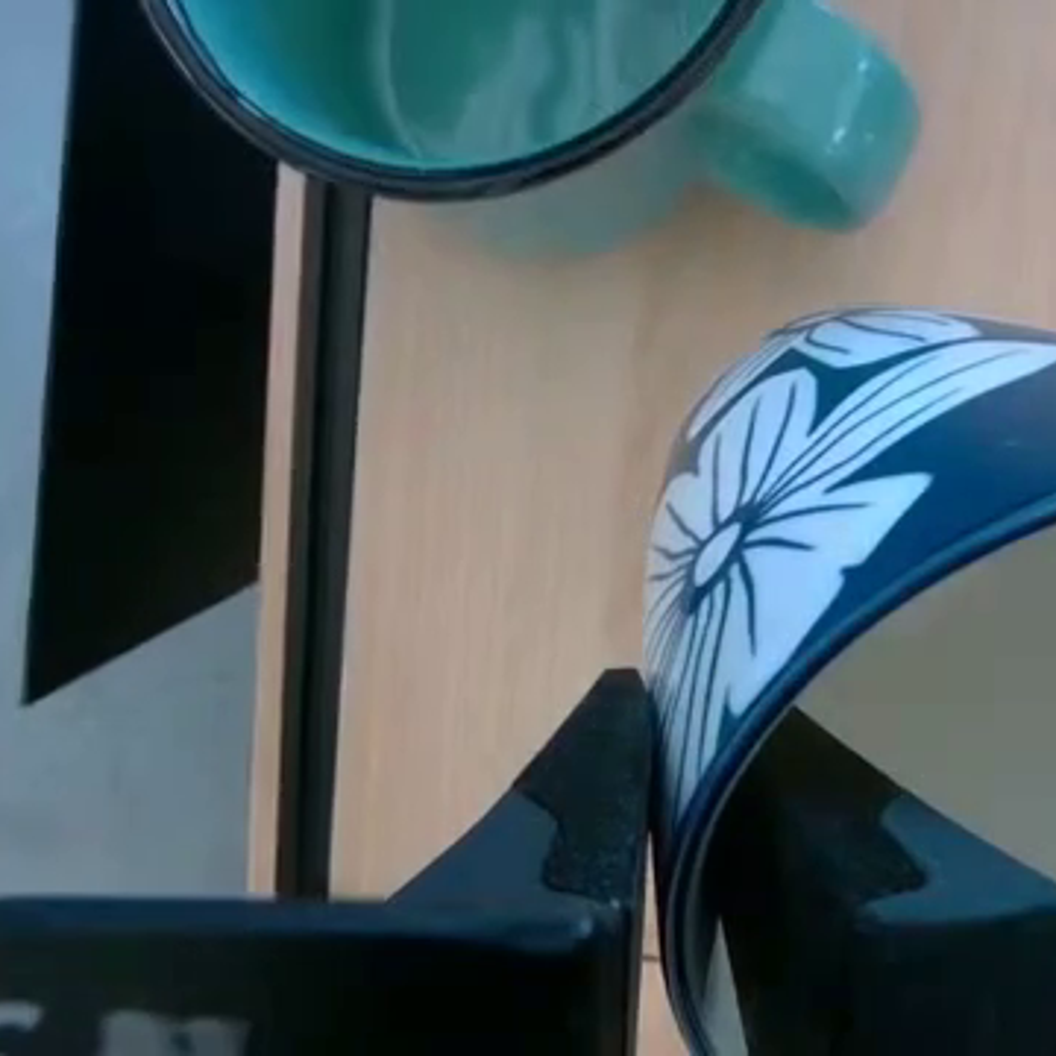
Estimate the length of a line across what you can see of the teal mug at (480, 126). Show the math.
Real size: about 12.0 cm
Opposite edges: (233, 126), (916, 126)
Size in the image = 916 - 233 = 683 px
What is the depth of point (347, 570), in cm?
26.2
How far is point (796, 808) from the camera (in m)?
0.072
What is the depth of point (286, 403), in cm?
26.6
